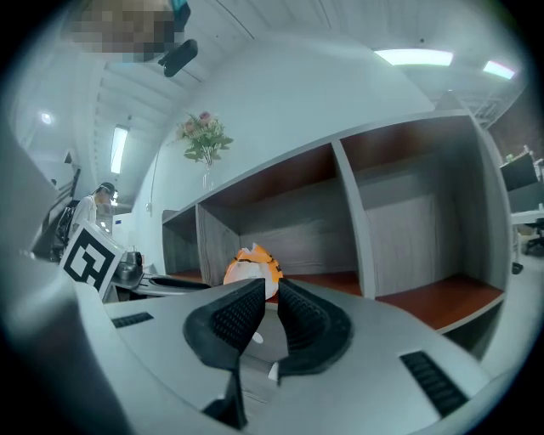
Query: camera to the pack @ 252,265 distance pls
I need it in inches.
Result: Depth: 7.9 in.
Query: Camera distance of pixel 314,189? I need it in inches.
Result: About 10.9 in.
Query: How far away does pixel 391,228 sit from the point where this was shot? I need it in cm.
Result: 18.5 cm or so.
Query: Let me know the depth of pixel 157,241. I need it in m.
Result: Roughly 0.866 m.
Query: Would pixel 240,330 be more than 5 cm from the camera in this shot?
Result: Yes
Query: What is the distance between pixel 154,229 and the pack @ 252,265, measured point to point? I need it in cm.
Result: 128.4 cm
